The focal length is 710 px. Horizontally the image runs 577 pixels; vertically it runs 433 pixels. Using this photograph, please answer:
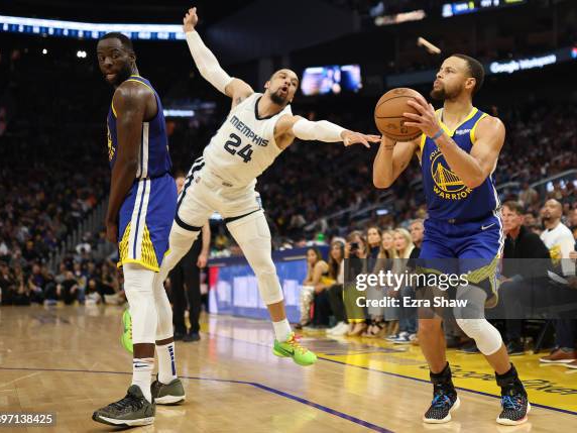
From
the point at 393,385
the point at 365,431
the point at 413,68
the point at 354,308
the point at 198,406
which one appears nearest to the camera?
the point at 365,431

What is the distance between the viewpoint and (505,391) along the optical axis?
4.18m

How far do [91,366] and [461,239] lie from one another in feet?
13.1

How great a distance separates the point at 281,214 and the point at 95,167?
10.7m

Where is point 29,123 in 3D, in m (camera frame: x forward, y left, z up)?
(33.97, 12.34, 4.43)

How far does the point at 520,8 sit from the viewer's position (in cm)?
2853

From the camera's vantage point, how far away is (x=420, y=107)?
375 centimetres

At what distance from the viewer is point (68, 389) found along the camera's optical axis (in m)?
5.30

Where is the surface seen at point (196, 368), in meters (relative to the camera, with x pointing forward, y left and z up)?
(6.54, 0.85, -1.40)

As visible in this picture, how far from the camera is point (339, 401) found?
482cm

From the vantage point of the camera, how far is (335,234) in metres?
20.2

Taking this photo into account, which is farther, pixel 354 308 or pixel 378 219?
pixel 378 219

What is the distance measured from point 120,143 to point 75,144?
31.5 m

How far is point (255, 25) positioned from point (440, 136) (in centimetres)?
2989

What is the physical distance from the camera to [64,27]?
32219mm

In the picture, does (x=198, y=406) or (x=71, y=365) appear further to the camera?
(x=71, y=365)

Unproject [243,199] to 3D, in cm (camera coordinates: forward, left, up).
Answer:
(532, 34, 13)

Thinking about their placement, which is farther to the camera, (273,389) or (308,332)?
(308,332)

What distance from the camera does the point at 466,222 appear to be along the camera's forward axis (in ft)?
13.6

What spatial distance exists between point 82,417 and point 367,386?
2.22 metres

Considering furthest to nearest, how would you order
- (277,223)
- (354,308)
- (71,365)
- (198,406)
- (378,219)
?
(277,223) → (378,219) → (354,308) → (71,365) → (198,406)

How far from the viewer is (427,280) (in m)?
4.22

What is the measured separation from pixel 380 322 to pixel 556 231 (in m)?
3.04
